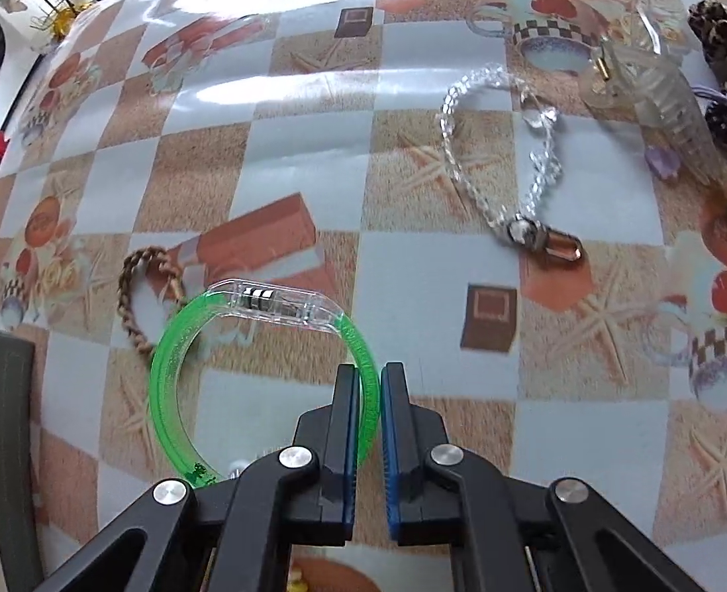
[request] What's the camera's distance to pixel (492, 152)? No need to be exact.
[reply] ~16 centimeters
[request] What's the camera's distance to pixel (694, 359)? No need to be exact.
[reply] ~12 centimeters
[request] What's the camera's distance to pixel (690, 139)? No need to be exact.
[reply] ~13 centimeters
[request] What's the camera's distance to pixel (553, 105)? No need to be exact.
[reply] ~16 centimeters
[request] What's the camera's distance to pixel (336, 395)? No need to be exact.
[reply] ~10 centimeters
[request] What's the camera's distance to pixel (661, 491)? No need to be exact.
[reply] ~12 centimeters
